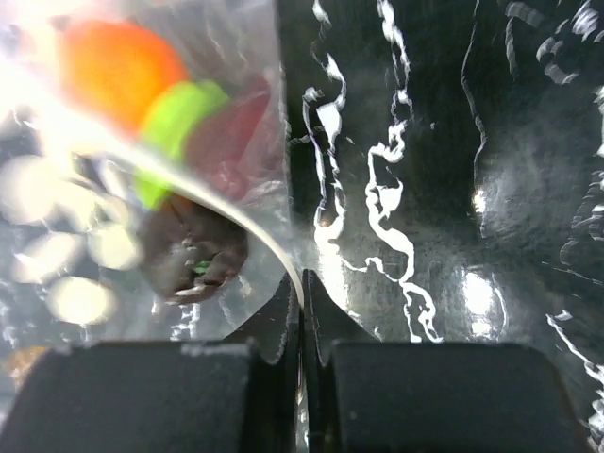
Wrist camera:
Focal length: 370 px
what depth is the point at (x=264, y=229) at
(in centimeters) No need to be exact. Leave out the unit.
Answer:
27
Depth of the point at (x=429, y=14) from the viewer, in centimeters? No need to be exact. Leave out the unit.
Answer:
20
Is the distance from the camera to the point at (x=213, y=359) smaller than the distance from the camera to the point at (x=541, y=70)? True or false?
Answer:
true
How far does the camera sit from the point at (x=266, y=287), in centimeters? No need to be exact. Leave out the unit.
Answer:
28
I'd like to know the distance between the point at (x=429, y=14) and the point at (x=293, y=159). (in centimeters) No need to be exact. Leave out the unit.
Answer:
11
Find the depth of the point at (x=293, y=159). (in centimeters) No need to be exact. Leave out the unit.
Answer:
25
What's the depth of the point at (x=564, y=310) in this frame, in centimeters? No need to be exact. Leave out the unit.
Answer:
21
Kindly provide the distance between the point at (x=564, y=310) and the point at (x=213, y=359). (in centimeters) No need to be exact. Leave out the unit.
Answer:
24
